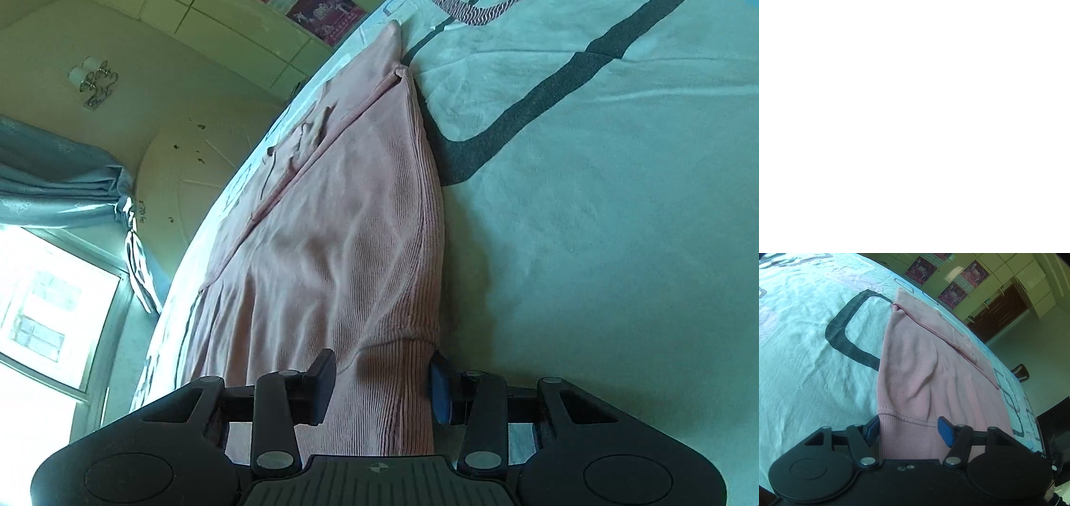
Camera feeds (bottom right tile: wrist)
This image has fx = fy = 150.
more distant: the patterned bedsheet at (807,362) or the pink sweater at (924,373): The pink sweater
more distant: the point at (1019,393) or the point at (889,314): The point at (1019,393)
more distant: the point at (894,437) or the point at (934,352): The point at (934,352)
more distant: the point at (803,450) or the point at (850,403): The point at (850,403)
straight-line distance the pink sweater at (924,373) to the patterned bedsheet at (807,362): 170 mm
real distance the point at (894,437) to the point at (934,352): 215 mm
depth of the point at (855,396): 142 mm
